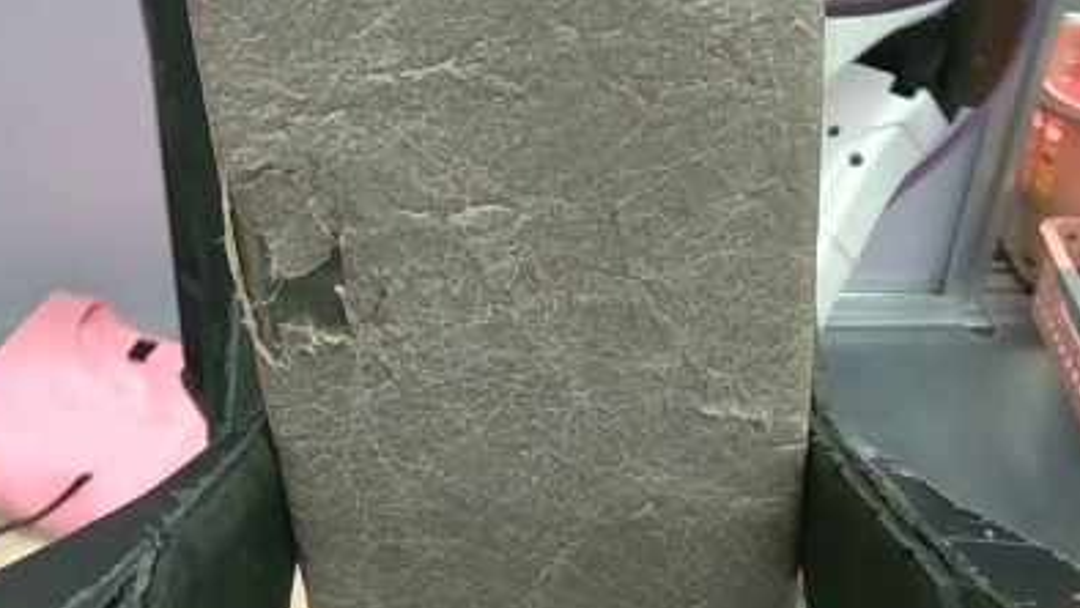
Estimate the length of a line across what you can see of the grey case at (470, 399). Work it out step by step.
Real span: about 6.3 cm
Edge pixels: (270, 406), (807, 388)
Span in pixels = sqrt((807 - 270)^2 + (406 - 388)^2) = 537 px
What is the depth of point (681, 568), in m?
0.135
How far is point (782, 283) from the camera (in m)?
0.119
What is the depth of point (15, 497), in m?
0.676
